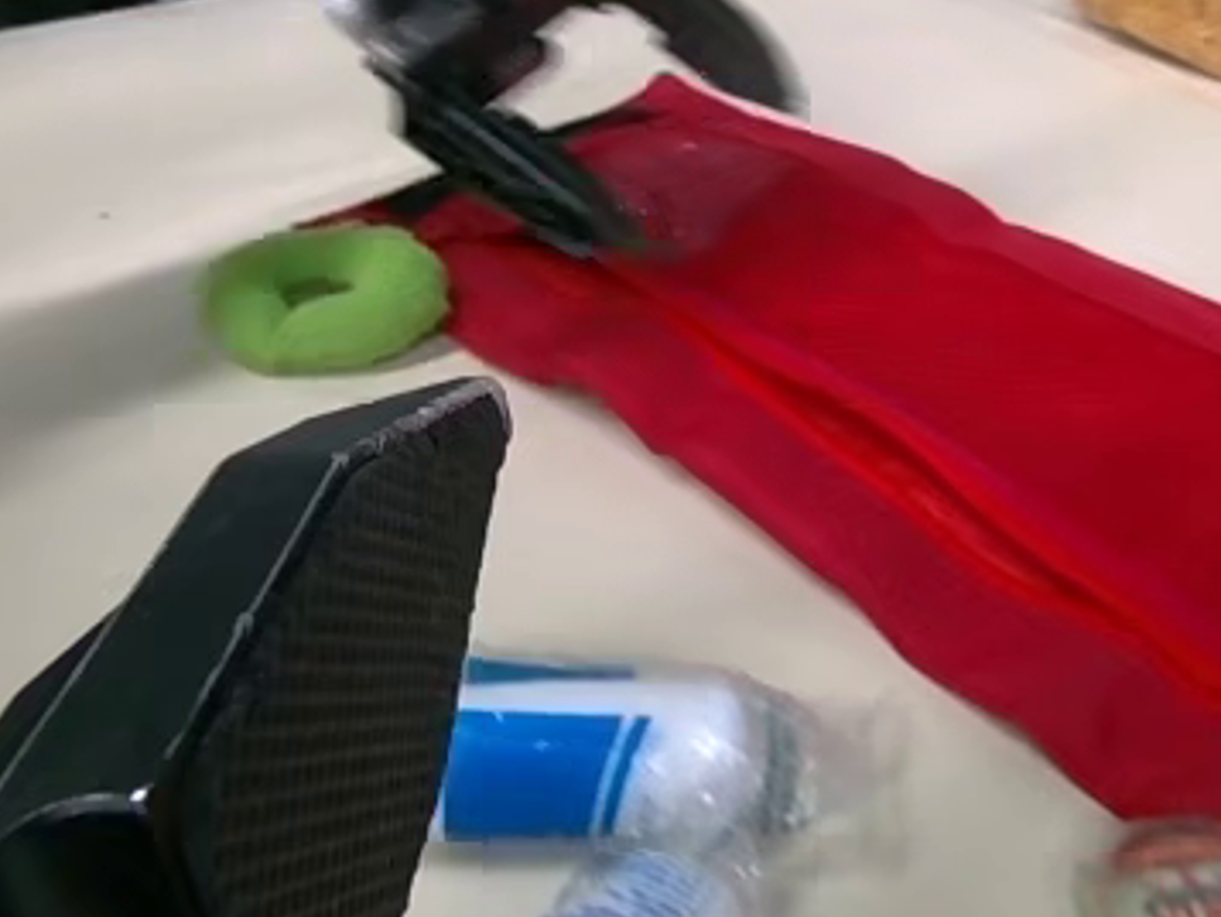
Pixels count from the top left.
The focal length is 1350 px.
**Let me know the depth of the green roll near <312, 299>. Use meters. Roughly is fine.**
0.41

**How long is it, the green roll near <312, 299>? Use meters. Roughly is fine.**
0.07

